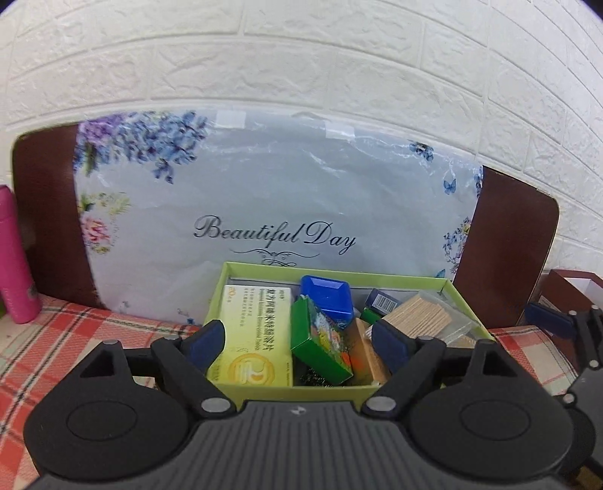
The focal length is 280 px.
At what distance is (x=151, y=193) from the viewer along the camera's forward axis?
0.819 feet

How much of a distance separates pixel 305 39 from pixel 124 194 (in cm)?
24.3

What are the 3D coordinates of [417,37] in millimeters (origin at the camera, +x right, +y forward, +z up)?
(128, 214, 234)

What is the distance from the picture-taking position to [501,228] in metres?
0.297

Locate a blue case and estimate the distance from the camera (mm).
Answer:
(328, 298), 267 mm

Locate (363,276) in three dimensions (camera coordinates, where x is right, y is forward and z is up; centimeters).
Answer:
(7.2, 30.3, -2.4)

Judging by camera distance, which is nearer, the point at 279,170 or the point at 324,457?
the point at 324,457

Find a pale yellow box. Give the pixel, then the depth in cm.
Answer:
(258,332), 21.8 cm

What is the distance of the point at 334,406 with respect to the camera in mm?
62

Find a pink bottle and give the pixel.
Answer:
(15, 260)

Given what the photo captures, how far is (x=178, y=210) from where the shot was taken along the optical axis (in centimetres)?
26.1

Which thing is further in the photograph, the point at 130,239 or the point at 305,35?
the point at 130,239

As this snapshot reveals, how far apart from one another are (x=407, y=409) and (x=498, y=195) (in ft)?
1.081

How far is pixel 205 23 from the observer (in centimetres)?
19.1

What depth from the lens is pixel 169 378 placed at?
2.82 inches

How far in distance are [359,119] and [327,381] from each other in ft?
0.800

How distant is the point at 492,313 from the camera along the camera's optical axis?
35.8 cm

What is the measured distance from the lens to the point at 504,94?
0.238 m

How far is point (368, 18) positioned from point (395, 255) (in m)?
0.266

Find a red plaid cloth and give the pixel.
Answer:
(57, 339)

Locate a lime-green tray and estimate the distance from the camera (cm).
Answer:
[339,274], 30.1 cm

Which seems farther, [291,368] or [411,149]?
[411,149]
